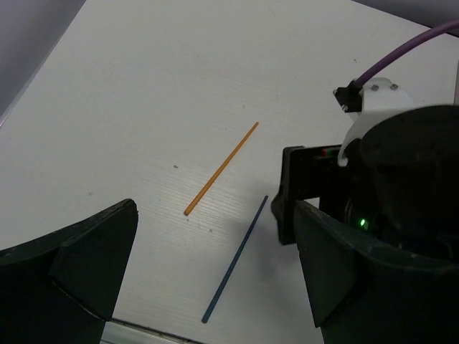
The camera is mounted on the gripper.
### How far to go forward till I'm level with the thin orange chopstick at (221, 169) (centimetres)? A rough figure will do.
19

